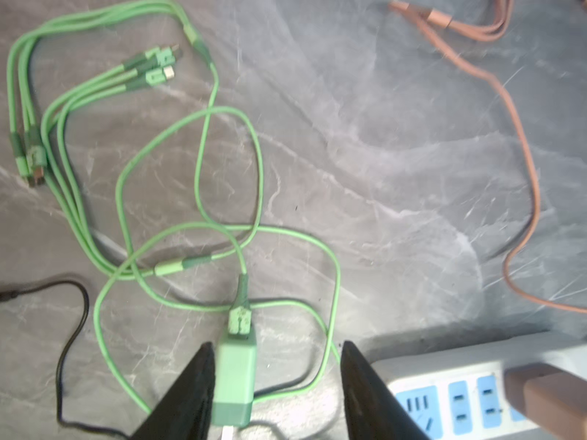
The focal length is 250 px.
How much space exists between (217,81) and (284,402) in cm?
24.2

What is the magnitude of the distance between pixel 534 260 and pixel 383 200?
0.157 metres

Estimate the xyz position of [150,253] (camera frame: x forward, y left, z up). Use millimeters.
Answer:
(186, 111, -24)

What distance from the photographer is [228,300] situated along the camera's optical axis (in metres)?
0.194

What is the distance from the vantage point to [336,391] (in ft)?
0.668

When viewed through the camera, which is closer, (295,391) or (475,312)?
(295,391)

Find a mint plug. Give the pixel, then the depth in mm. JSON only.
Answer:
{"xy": [234, 381], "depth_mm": 153}

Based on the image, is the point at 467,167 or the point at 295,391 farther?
the point at 467,167

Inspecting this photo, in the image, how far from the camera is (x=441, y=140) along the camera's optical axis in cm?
23.8

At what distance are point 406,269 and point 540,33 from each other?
0.277 metres

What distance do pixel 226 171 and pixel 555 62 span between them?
13.91 inches

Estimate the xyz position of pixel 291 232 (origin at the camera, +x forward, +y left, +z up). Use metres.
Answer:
(0.201, 0.002, -0.009)

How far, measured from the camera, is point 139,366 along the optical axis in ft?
0.586

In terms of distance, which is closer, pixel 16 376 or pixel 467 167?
pixel 16 376

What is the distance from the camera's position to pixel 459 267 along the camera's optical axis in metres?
0.232

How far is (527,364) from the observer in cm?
20.1

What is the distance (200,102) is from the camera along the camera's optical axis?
200 millimetres

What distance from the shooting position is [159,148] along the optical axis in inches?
7.56
